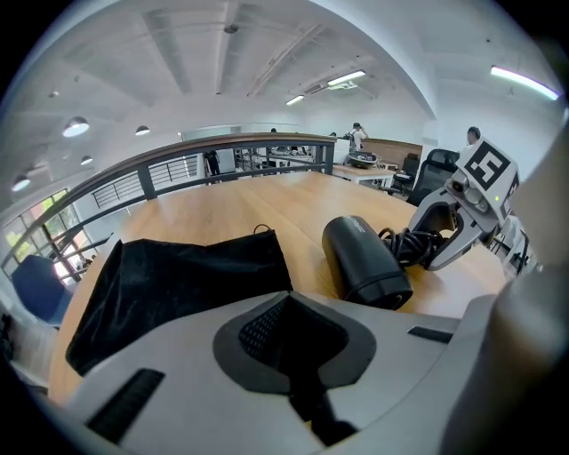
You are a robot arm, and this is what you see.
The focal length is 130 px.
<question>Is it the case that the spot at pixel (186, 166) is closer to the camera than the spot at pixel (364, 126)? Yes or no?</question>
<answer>no</answer>
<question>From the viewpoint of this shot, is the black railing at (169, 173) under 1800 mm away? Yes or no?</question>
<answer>no</answer>
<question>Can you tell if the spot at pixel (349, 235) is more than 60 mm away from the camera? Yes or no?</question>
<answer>yes</answer>
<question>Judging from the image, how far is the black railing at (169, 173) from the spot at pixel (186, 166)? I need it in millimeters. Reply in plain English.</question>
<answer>My estimate is 745 mm.</answer>
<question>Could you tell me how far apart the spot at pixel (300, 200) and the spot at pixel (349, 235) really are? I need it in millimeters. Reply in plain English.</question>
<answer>About 270 mm.</answer>
